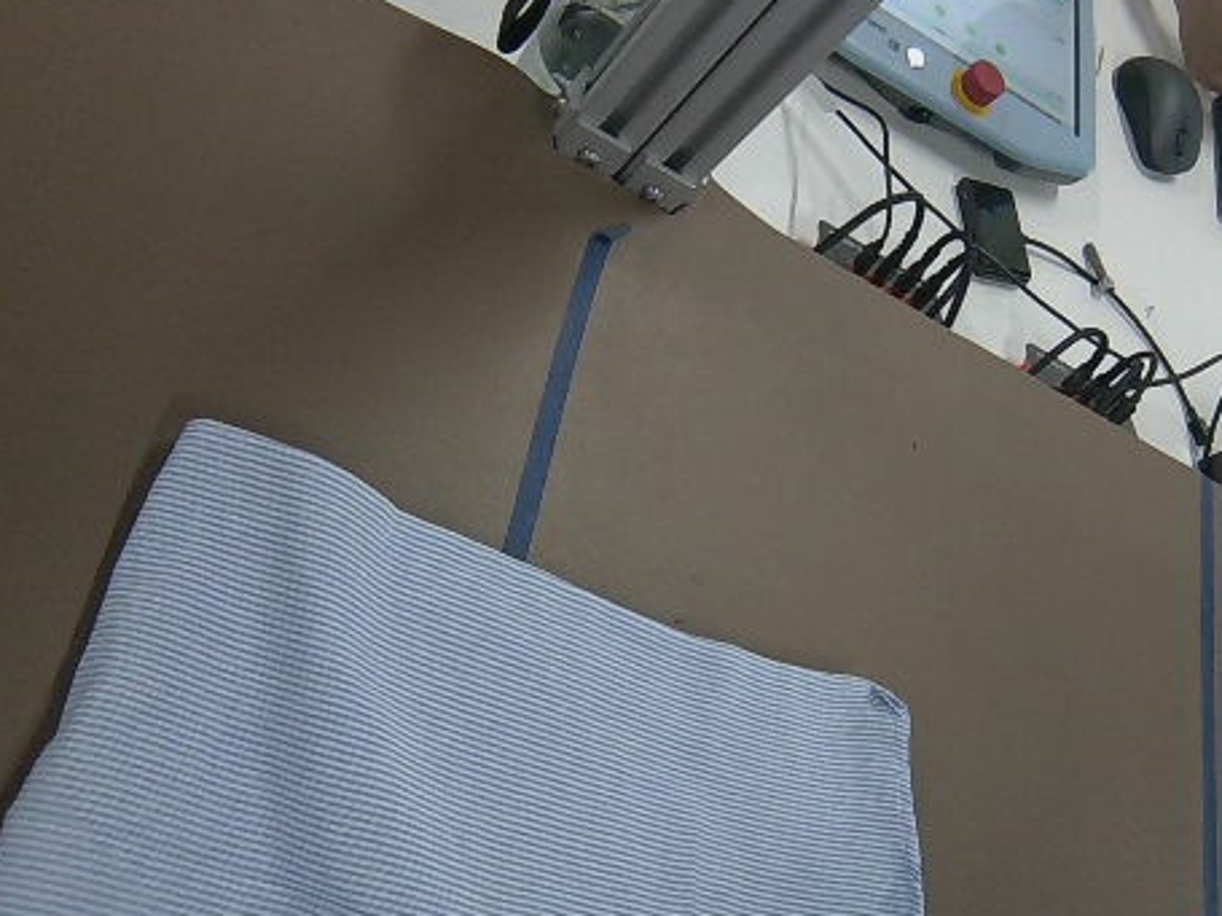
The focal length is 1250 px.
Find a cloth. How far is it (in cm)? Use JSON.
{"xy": [406, 855], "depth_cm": 40.9}
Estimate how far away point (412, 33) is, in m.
0.53
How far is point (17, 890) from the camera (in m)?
0.35
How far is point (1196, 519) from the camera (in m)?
0.72
